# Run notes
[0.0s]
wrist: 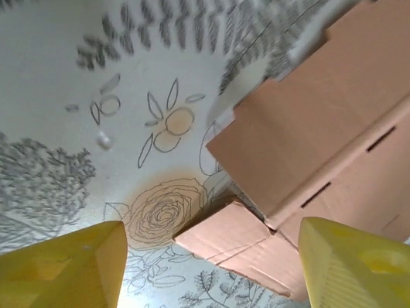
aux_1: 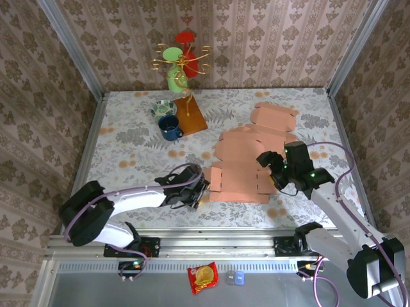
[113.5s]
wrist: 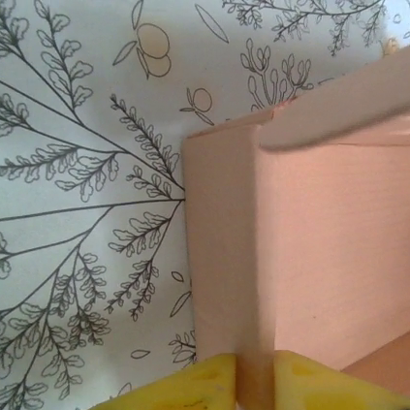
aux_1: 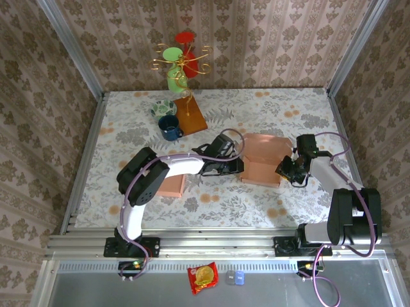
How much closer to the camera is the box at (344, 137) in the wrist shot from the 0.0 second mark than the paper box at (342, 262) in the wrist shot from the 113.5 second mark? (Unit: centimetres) 4.1
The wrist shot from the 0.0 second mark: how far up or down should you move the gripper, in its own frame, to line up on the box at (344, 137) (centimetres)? 1.6 up
